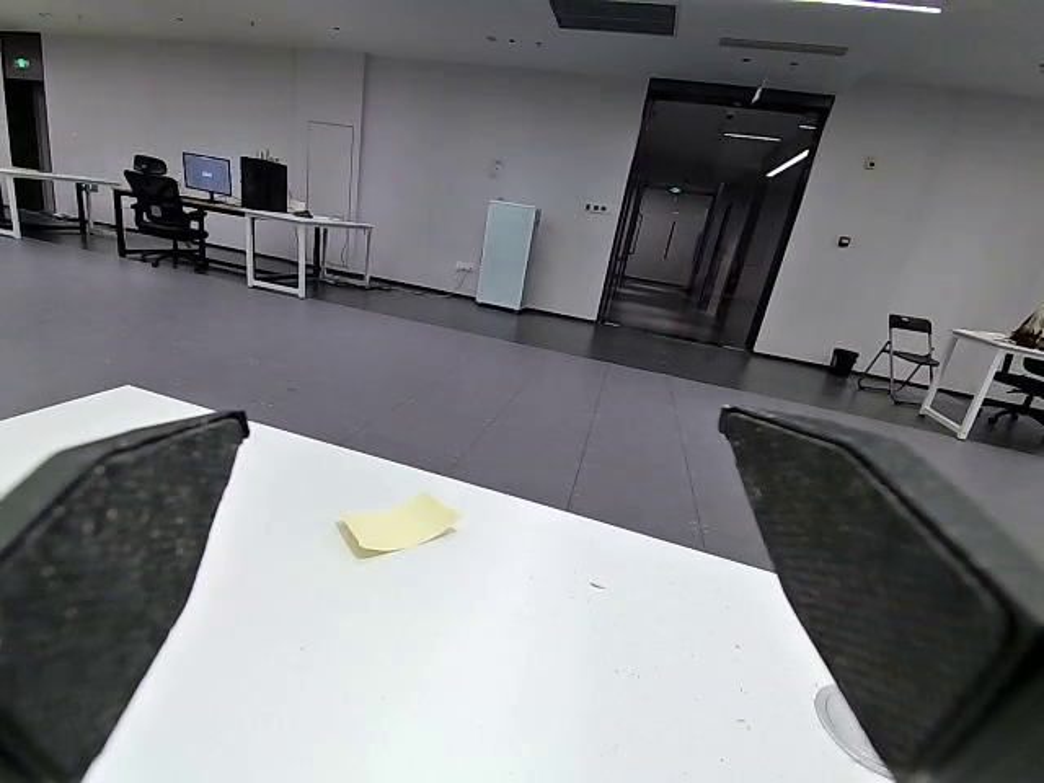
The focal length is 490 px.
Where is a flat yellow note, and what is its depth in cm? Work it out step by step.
Position in the image: (402, 524)
Edges: (347, 539), (454, 510)
Apparent size = sqrt((454 - 347)**2 + (539 - 510)**2) = 111 px
Physical size ~ 10.2 cm
Depth = focal length * physical size / apparent size = 490 * 10.2 / 111 = 45.0 cm
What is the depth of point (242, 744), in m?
0.254
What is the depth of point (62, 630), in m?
0.061
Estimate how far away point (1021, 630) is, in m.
0.051
